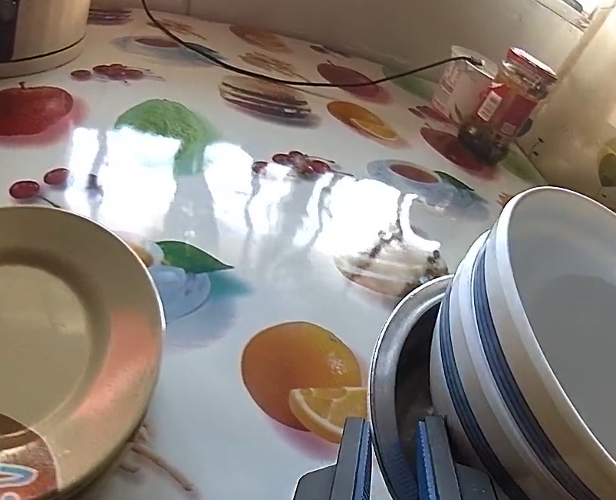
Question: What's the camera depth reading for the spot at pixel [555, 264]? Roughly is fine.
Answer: That's 140 mm.

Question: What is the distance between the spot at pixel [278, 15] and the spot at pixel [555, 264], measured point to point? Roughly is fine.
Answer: Straight line: 576 mm.

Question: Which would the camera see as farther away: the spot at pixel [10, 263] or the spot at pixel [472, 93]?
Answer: I think the spot at pixel [472, 93].

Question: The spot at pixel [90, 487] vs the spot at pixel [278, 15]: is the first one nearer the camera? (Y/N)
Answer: Y

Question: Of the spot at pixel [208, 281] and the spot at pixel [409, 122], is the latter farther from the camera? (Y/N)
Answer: Y

